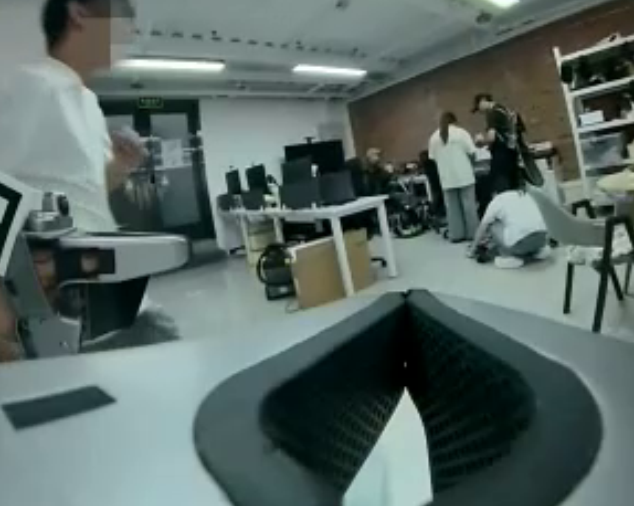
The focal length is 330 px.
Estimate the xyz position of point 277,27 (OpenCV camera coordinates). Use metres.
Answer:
(-0.611, -2.601, 3.447)

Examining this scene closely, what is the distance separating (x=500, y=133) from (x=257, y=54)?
3279mm

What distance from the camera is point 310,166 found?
3.036m

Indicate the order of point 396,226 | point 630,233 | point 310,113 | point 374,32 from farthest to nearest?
point 310,113 → point 396,226 → point 374,32 → point 630,233

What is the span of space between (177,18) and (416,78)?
12.465 feet

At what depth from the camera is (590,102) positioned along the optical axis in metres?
2.699

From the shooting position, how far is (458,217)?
3.571m

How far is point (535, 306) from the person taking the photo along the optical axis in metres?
1.875

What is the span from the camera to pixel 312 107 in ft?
19.579

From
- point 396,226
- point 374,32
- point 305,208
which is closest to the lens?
point 305,208

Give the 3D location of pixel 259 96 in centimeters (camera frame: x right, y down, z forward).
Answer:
(-114.5, -272.6, 568.5)

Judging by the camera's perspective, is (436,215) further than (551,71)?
Yes

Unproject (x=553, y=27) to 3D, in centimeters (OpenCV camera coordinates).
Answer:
(294.4, -269.6, 283.1)

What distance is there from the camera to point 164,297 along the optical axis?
157.09 inches

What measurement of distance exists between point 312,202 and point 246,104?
3.656 metres

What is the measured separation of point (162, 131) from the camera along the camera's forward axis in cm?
522.8

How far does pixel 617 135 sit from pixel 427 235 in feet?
8.733

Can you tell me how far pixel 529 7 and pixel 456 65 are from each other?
1473mm

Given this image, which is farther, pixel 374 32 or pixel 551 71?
pixel 374 32

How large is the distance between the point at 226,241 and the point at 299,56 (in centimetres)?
322.5

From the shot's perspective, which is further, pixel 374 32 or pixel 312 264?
pixel 374 32

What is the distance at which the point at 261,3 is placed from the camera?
2817mm

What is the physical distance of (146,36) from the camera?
323.3 cm
